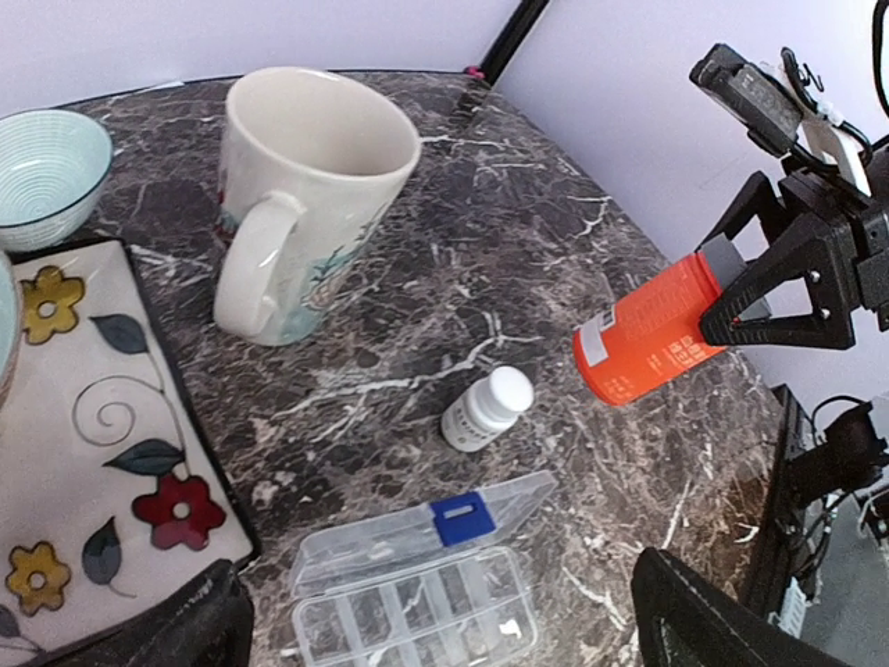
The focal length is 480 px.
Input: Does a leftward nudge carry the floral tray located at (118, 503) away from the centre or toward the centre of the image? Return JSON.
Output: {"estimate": "away from the centre"}
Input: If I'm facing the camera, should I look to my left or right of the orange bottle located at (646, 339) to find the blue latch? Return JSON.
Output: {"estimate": "right"}
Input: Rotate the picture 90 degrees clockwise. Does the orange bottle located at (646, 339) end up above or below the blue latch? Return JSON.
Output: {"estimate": "below"}
